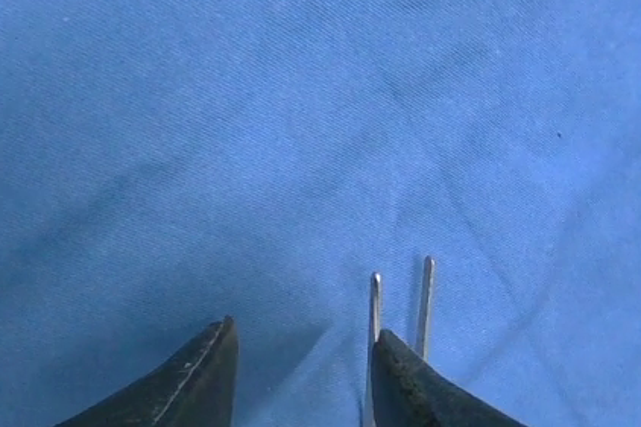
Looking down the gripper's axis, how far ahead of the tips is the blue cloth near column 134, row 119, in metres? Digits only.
0.025
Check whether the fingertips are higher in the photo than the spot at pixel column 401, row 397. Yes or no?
yes
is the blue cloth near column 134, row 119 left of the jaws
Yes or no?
yes
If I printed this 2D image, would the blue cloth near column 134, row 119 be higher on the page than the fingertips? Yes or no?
yes
